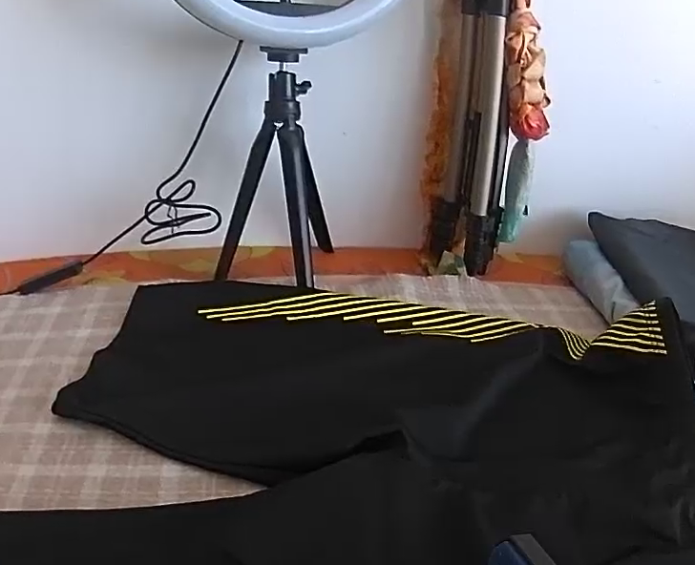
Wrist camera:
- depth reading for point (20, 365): 41 centimetres
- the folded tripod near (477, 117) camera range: 54 centimetres
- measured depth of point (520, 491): 32 centimetres
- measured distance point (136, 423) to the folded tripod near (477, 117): 41 centimetres
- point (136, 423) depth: 35 centimetres
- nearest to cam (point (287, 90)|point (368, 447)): Point (368, 447)
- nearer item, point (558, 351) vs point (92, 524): Point (92, 524)
